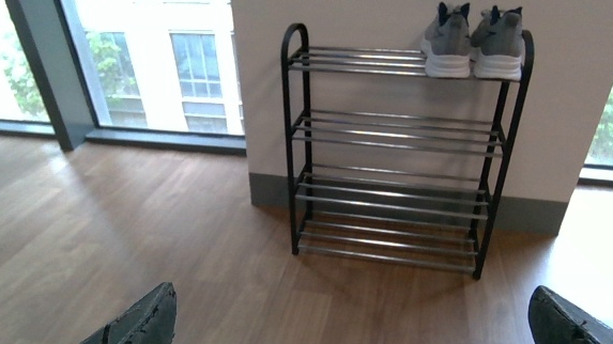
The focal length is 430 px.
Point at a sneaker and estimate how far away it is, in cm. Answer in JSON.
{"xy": [444, 44], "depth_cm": 77.1}
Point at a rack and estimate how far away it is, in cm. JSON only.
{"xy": [442, 229], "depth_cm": 122.4}
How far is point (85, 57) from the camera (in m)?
1.718
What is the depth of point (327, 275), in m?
1.060
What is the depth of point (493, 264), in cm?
109.4
